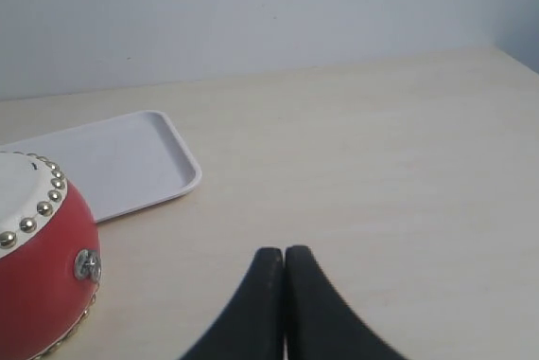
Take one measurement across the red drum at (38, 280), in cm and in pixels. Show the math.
Actual span ≈ 13.1 cm
Edge pixels: (38, 155), (38, 358)
Span in pixels = 358 − 155 = 203 px
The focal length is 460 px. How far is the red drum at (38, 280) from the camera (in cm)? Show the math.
Depth = focal length × actual span / span in pixels = 460 × 13.1 / 203 = 29.7 cm
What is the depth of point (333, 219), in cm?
41.1
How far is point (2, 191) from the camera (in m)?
0.289
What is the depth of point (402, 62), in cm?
69.0
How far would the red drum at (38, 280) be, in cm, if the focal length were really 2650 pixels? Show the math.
Depth = focal length × actual span / span in pixels = 2650 × 13.1 / 203 = 171.0 cm
